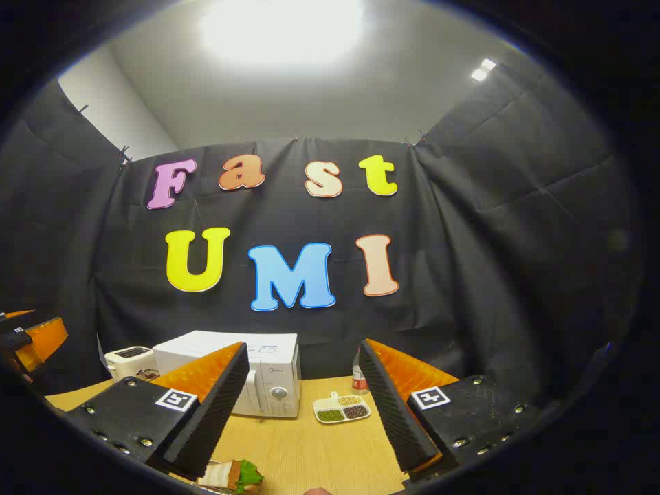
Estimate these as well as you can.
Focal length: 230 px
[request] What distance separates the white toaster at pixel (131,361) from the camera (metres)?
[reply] 0.391m
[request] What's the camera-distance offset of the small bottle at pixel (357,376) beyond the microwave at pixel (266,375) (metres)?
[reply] 0.174m
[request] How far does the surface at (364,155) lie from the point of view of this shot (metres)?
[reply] 1.139m
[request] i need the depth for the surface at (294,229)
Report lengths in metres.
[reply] 0.943m
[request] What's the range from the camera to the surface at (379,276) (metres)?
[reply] 0.944m
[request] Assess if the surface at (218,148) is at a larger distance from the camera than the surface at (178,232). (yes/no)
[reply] yes
